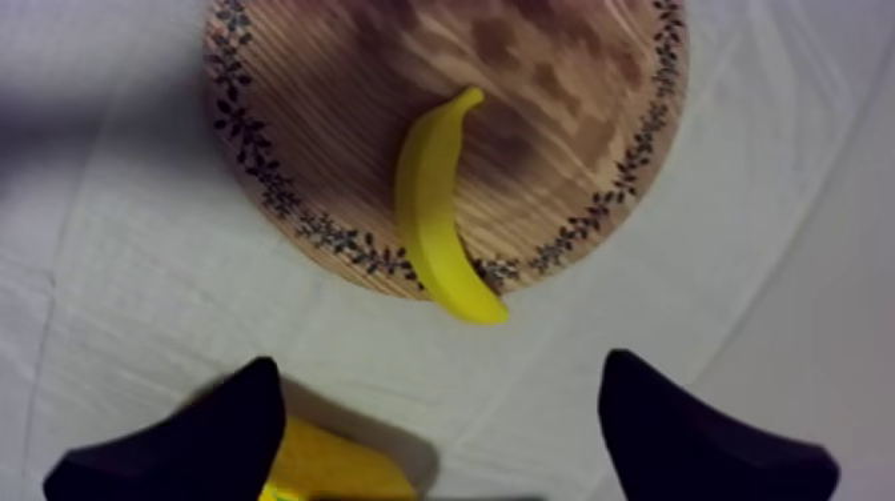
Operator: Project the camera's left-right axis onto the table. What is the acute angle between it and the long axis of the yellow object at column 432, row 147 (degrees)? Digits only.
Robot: 86
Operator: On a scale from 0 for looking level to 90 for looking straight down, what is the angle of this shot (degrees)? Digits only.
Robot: 61
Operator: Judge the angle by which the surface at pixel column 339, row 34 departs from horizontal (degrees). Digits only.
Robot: 4
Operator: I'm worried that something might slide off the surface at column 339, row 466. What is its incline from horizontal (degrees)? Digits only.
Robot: 73
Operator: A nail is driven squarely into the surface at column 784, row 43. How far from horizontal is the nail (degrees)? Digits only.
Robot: 90
